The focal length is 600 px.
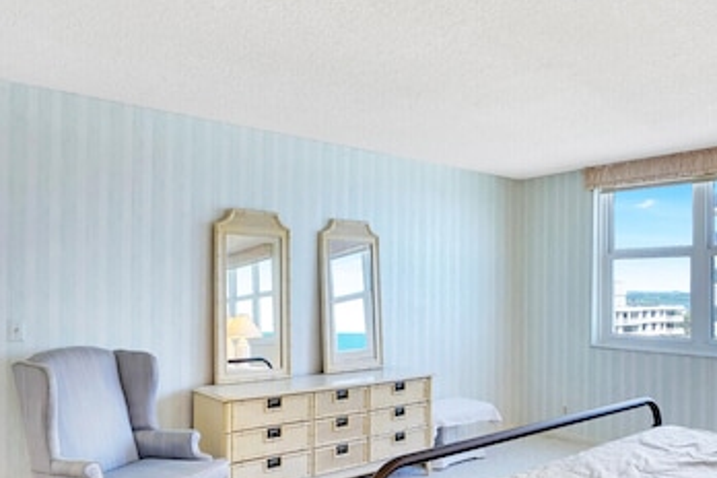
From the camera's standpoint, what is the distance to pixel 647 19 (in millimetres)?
2218

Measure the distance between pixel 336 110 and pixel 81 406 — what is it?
2078 millimetres

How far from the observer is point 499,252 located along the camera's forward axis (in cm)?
550

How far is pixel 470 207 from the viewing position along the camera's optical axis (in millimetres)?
5315

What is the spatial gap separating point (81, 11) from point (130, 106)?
4.11ft

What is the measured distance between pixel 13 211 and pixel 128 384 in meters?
1.07

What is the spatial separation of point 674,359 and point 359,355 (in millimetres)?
2420

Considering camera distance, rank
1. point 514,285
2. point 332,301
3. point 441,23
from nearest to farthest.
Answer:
point 441,23 < point 332,301 < point 514,285

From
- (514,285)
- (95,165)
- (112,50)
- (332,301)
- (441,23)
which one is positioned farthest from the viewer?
(514,285)

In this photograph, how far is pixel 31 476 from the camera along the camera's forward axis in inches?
131

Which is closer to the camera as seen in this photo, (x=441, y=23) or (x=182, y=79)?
(x=441, y=23)

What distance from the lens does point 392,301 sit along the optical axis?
4784mm

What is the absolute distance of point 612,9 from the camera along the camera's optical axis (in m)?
2.17

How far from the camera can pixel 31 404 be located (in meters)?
3.04

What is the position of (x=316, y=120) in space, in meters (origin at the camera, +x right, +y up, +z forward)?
(-0.23, 0.74, 3.93)

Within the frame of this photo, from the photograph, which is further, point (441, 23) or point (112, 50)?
point (112, 50)

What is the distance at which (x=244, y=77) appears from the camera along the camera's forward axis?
3229mm

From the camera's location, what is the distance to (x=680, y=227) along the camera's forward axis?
174 inches

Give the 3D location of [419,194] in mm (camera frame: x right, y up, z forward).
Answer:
(542, 364, 5000)

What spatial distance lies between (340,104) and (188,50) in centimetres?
92

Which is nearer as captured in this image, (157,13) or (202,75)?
(157,13)

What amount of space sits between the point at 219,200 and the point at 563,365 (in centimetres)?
318

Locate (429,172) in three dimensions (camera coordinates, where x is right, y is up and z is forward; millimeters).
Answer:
(639, 563, 5081)
